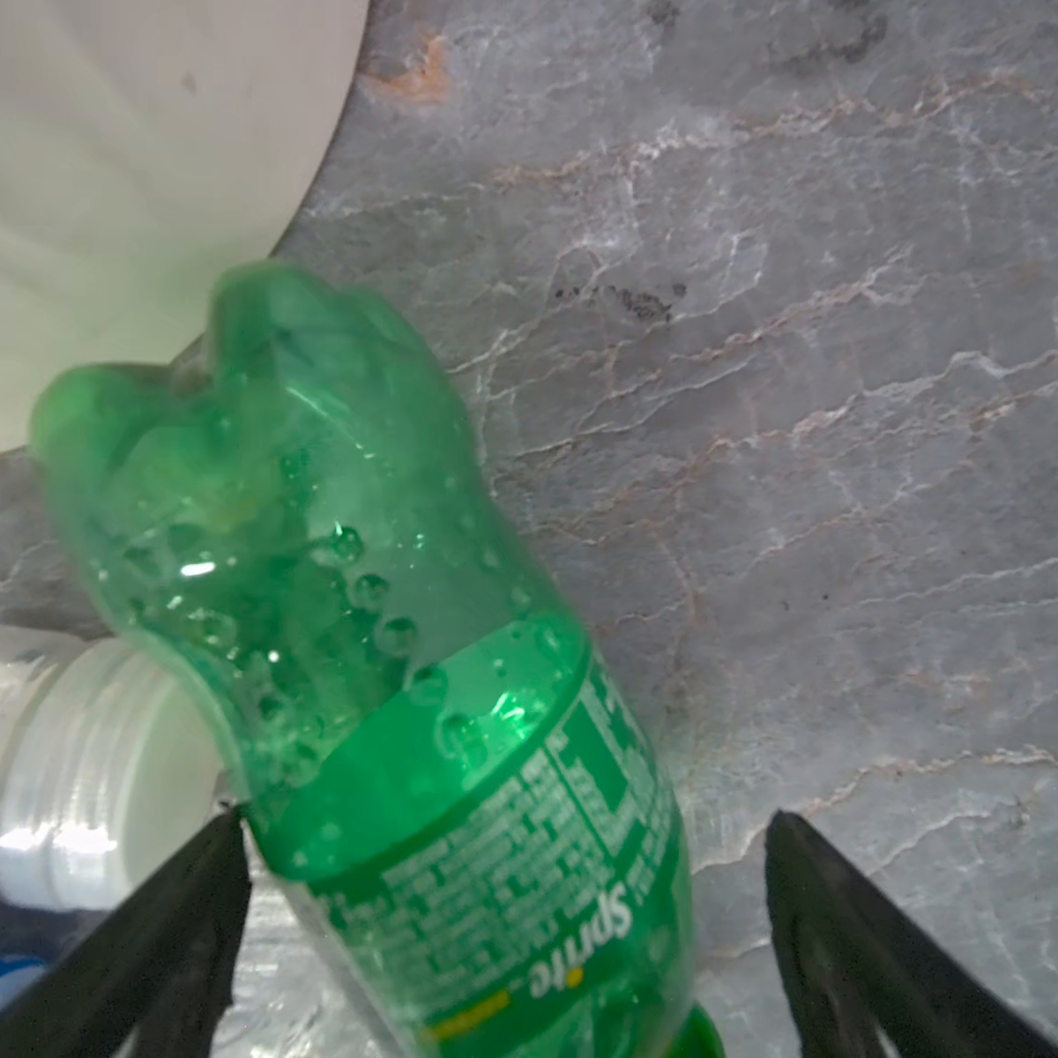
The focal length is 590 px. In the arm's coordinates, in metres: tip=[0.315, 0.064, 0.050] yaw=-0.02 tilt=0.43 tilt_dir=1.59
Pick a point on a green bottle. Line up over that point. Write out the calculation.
Green bottle: pixel (404, 802)
Spot straight below the gripper: (498, 847)
Gap right in the image: about -0.011 m
Gap up in the image: about 0.017 m
Image right, in the arm's axes = (cos(yaw), sin(yaw)) = (cos(-0.02), sin(-0.02)) = (1.000, -0.020)
Image up, in the arm's axes = (-sin(yaw), cos(yaw)) = (0.020, 1.000)
Move = gap right * image right + gap up * image up = -0.011 * (1.000, -0.020) + 0.017 * (0.020, 1.000) = (-0.011, 0.017) m
Target = tip + move = (0.315, 0.064) + (-0.011, 0.017) = (0.304, 0.081) m
Distance to move = sqrt((-0.011)^2 + 0.017^2) = 0.02025 m
Already lined up (within 0.02 m)? 0.02025 >= 0.02, so no
